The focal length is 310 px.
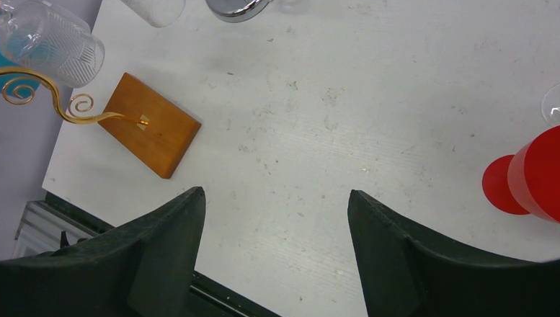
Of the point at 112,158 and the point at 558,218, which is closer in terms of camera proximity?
the point at 558,218

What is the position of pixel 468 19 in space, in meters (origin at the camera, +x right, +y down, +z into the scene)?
(0.266, -0.195, 0.431)

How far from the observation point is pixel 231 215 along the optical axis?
52.7cm

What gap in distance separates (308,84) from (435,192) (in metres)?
0.25

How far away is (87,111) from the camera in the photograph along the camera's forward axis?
676mm

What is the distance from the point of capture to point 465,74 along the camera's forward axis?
16.73 inches

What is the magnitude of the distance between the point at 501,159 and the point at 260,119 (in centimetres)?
35.1

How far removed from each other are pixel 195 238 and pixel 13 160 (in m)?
0.74

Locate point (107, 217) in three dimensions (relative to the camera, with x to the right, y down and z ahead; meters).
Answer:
(-0.346, 0.119, 0.625)

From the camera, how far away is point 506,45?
0.41m

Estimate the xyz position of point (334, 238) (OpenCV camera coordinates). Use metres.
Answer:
(0.081, 0.117, 0.463)

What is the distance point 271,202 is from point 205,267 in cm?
16.3

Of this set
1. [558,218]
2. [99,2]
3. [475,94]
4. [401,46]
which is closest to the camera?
[558,218]

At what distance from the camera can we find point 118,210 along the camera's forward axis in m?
0.62

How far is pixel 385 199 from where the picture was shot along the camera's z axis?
0.44m

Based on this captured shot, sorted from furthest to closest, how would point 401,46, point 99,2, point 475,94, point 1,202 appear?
1. point 99,2
2. point 1,202
3. point 401,46
4. point 475,94

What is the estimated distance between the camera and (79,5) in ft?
2.24

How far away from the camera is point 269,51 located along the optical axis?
0.54 meters

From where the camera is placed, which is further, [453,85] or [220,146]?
[220,146]

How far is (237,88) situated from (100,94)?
33.6 cm

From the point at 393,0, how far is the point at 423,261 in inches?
19.71

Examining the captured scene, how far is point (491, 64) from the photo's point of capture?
16.34 inches

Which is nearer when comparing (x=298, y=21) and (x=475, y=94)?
(x=475, y=94)
